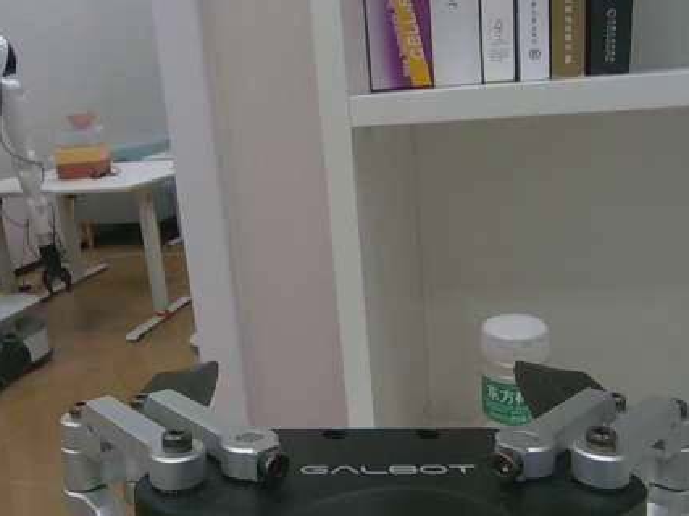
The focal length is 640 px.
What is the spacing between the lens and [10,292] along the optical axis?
125.19 inches

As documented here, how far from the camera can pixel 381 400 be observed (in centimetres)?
44.3

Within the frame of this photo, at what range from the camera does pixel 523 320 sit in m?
0.391

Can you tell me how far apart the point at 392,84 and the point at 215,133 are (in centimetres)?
28.6

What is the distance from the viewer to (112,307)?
3325mm

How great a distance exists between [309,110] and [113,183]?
8.083ft

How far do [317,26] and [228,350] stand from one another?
1.456 ft

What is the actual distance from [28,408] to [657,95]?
250.5cm

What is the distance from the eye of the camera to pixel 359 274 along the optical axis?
0.395 meters

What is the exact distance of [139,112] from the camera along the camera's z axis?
194.89 inches

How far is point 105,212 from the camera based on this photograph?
4539mm

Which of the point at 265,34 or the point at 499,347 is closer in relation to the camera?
the point at 499,347

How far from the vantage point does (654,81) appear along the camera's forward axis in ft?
1.064

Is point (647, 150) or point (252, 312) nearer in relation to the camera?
point (647, 150)

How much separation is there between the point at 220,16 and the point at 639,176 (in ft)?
1.397

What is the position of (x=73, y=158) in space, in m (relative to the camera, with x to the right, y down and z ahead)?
(-1.311, -0.479, 3.011)

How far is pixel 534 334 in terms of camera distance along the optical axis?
374mm

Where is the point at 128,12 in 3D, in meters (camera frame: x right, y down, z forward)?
(-1.720, -1.956, 4.901)

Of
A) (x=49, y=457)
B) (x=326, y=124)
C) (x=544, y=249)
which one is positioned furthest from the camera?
(x=49, y=457)

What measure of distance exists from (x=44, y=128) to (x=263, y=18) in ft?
12.952

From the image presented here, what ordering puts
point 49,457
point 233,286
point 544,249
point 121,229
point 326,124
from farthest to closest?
1. point 121,229
2. point 49,457
3. point 233,286
4. point 544,249
5. point 326,124

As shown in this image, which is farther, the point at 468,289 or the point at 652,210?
the point at 468,289

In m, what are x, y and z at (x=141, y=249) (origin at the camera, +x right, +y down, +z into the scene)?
(-1.421, -0.062, 4.396)
